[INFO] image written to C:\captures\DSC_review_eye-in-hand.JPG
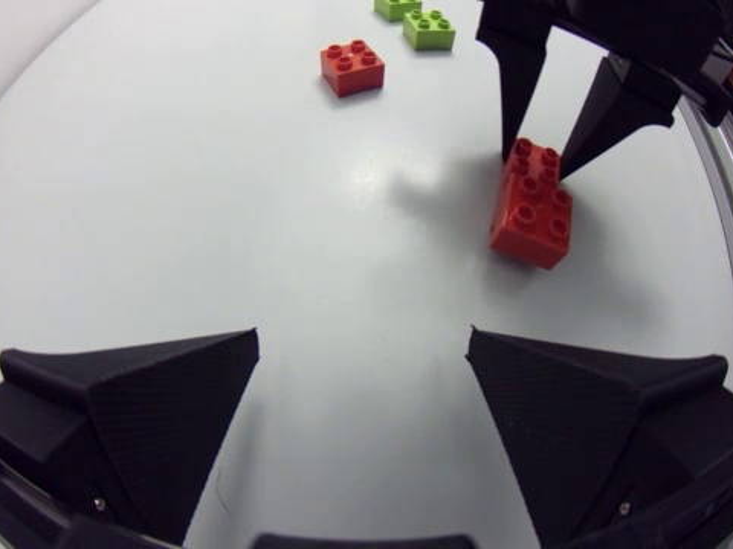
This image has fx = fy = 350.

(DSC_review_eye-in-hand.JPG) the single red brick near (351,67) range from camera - 7in
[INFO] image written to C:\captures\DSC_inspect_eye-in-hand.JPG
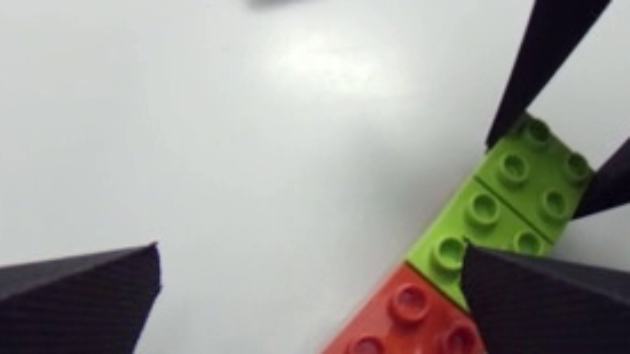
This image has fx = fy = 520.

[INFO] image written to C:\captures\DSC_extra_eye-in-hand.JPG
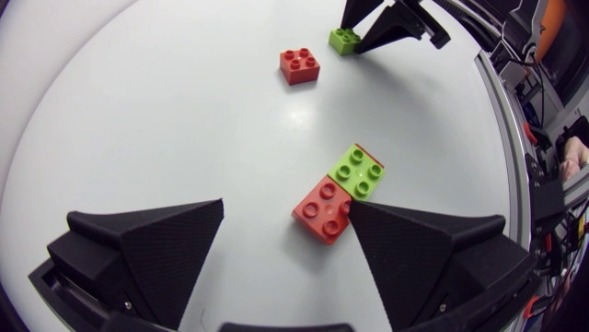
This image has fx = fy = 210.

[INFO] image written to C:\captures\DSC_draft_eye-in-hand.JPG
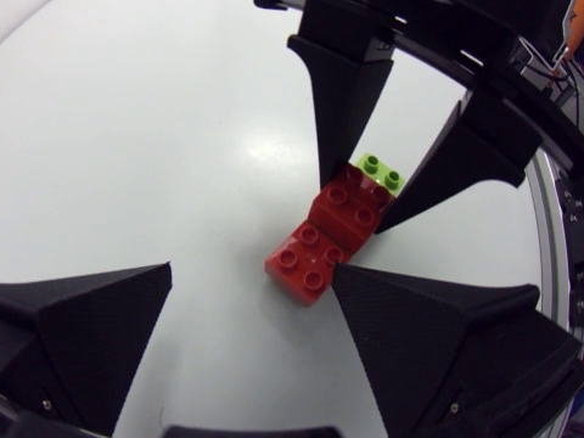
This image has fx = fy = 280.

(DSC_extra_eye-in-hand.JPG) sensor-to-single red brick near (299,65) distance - 7in
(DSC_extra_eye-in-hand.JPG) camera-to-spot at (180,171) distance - 6in
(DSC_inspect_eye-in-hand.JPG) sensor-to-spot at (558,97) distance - 7in
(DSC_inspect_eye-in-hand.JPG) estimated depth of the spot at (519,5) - 8in
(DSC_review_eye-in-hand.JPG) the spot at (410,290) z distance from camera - 6in
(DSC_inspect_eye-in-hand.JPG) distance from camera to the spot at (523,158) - 5in
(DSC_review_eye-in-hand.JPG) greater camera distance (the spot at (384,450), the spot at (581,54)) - The spot at (581,54)
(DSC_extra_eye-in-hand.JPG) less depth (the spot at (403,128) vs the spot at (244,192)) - The spot at (244,192)
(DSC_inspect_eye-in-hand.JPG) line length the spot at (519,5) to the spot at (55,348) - 8in
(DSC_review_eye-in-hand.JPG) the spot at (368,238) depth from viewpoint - 6in
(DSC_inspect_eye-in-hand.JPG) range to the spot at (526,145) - 6in
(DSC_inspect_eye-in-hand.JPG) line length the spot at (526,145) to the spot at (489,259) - 2in
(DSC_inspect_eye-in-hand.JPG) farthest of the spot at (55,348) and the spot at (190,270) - The spot at (190,270)
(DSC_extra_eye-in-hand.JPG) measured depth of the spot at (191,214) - 3in
